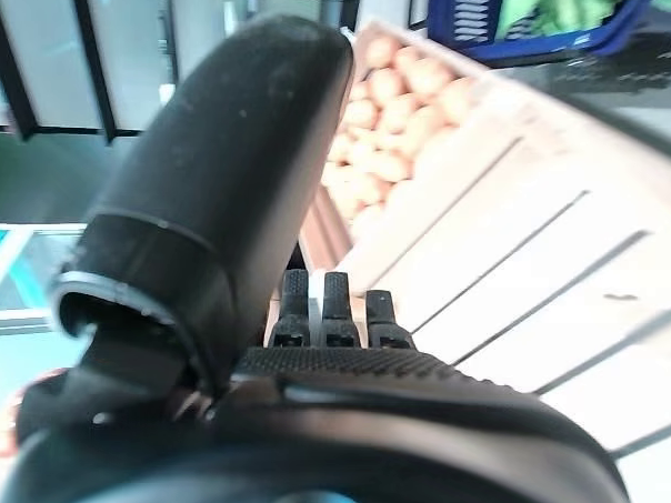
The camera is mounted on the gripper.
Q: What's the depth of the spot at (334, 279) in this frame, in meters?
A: 0.159
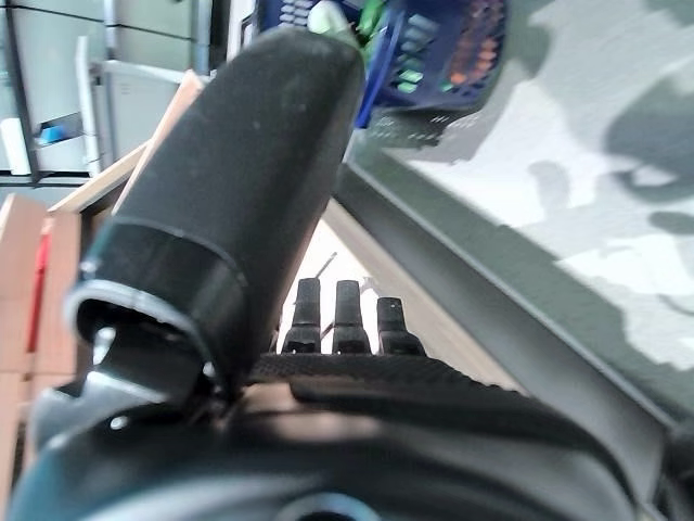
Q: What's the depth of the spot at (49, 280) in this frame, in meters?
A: 0.448
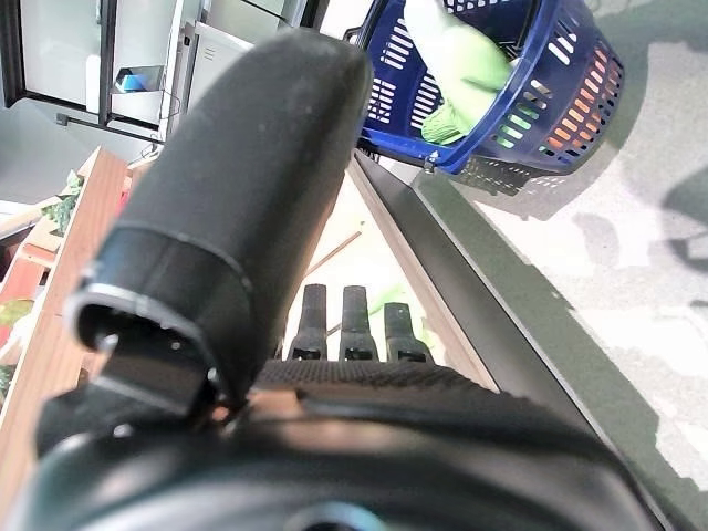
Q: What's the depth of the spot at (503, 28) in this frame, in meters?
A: 0.554
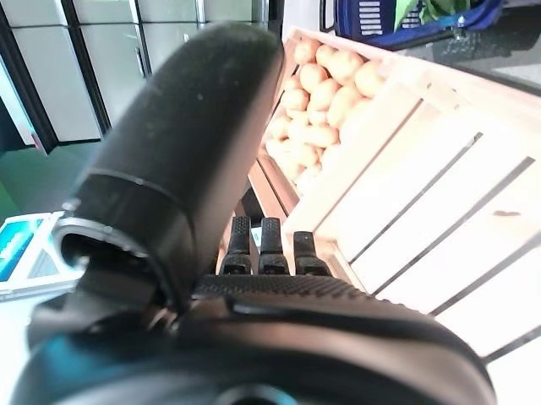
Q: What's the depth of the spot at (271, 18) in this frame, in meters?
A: 1.419
